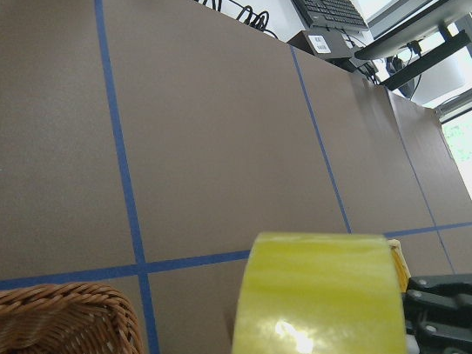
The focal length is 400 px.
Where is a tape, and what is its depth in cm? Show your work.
Position in the image: (326, 304)
Endpoints: (238, 303), (402, 303)
Apparent span = 402 - 238 = 164 px
Actual span ≈ 6.2 cm
Distance = focal length · actual span / apparent span = 400 · 6.2 / 164 = 15.1 cm
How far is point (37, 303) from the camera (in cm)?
25.0
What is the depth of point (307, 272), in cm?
16.4
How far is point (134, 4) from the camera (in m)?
0.524
